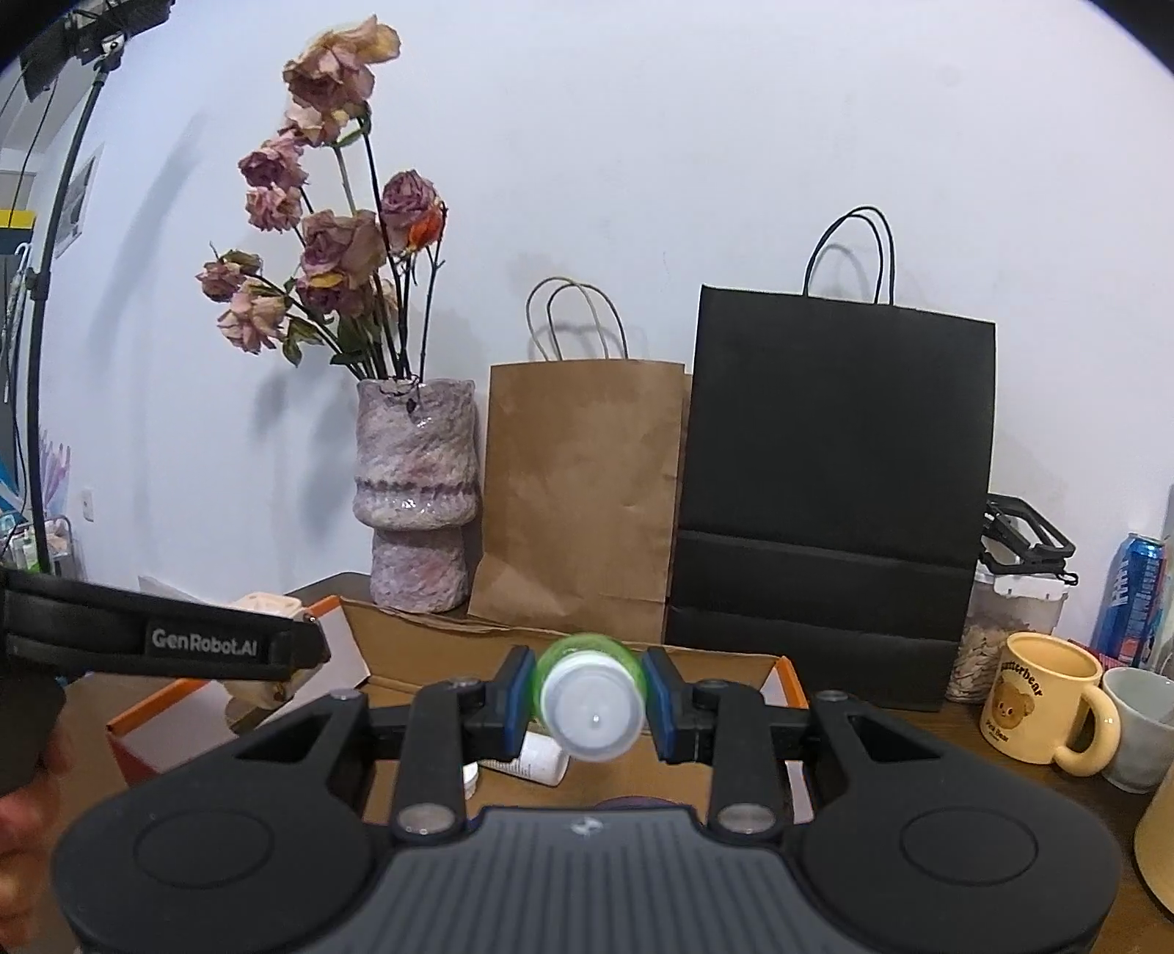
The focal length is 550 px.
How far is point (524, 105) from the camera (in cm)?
51.2
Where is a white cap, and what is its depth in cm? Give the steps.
Position in the image: (593, 704)
Endpoints: (559, 660), (624, 752)
Size in the image = sqrt((624 - 559)^2 + (752 - 660)^2) = 113 px
Real size: about 2.8 cm
Depth = focal length * real size / size in the image = 550 * 2.8 / 113 = 13.6 cm
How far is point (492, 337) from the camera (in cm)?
58.1
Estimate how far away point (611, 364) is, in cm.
49.0
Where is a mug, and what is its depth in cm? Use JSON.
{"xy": [1045, 690], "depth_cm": 28.3}
